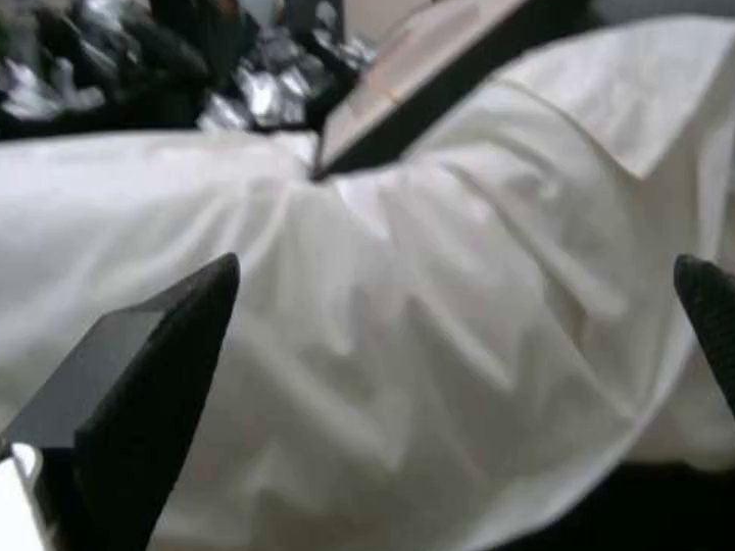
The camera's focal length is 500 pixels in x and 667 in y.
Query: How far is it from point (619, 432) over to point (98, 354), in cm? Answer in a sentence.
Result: The distance from point (619, 432) to point (98, 354) is 37.0cm.
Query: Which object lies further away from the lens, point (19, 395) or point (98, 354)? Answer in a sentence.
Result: From the camera's viewpoint, the farther of point (19, 395) and point (98, 354) is point (19, 395).
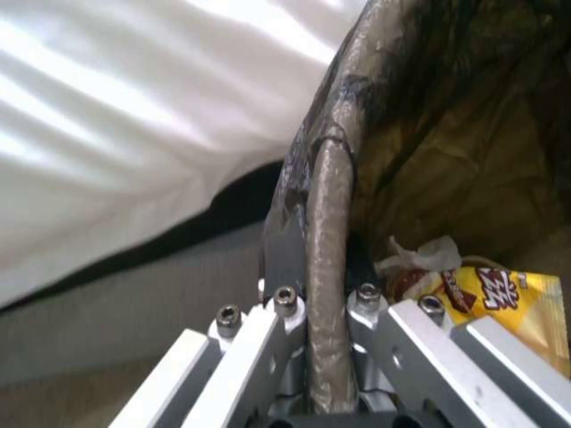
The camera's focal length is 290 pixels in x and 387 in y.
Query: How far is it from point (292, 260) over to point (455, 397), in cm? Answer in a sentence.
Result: The distance from point (292, 260) to point (455, 397) is 6.3cm.
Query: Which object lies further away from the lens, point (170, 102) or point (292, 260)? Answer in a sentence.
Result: From the camera's viewpoint, the farther of point (170, 102) and point (292, 260) is point (170, 102).
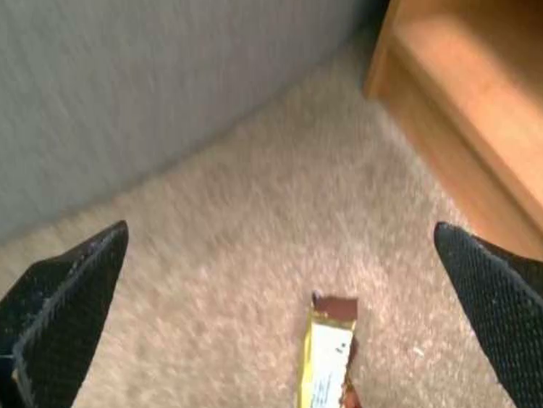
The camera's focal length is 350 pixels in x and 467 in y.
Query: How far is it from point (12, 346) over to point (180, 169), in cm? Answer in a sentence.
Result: The distance from point (12, 346) to point (180, 169) is 28.6cm.
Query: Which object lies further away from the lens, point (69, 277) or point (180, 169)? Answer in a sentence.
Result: From the camera's viewpoint, the farther of point (69, 277) and point (180, 169) is point (180, 169).
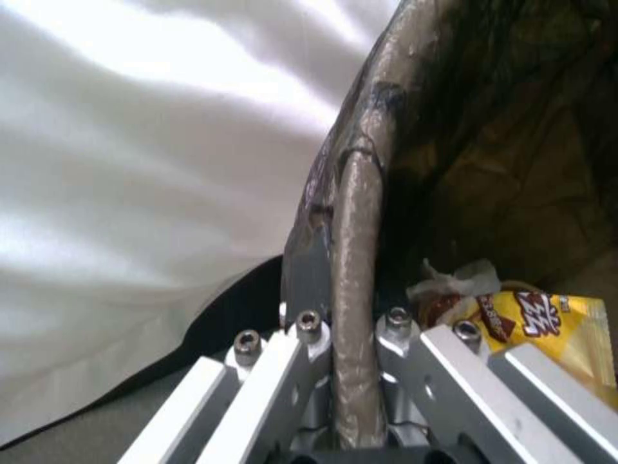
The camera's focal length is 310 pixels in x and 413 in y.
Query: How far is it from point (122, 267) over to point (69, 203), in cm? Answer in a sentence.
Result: The distance from point (122, 267) to point (69, 203) is 4.3cm.
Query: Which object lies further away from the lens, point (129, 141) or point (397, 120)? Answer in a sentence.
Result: From the camera's viewpoint, the farther of point (129, 141) and point (397, 120) is point (129, 141).
